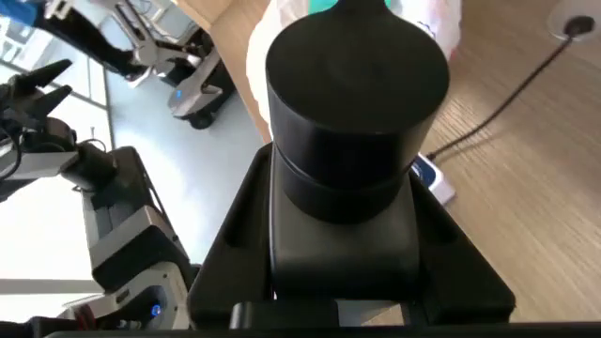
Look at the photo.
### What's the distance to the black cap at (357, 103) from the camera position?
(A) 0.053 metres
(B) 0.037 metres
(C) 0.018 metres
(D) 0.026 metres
A

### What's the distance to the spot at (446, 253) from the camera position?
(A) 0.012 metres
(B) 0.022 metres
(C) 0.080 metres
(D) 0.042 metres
C

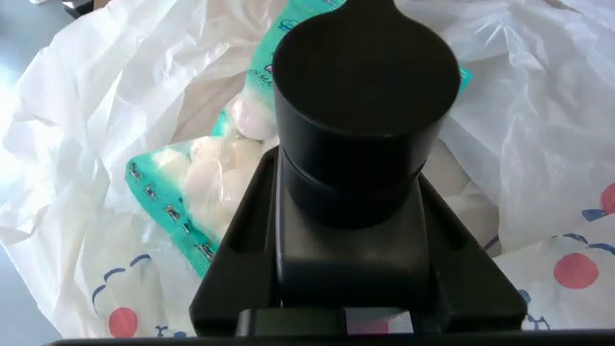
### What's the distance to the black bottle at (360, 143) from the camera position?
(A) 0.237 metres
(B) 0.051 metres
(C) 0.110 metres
B

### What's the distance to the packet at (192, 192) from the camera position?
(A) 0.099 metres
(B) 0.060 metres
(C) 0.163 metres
C

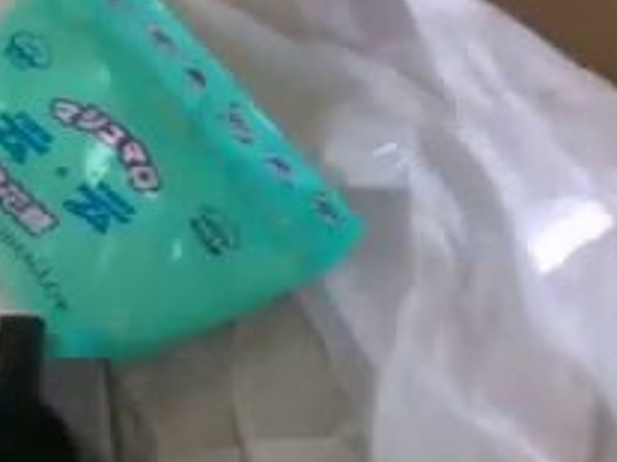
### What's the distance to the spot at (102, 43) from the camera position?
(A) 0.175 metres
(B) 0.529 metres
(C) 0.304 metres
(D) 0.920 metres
C

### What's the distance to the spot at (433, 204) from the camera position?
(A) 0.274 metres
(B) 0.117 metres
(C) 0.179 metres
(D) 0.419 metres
A

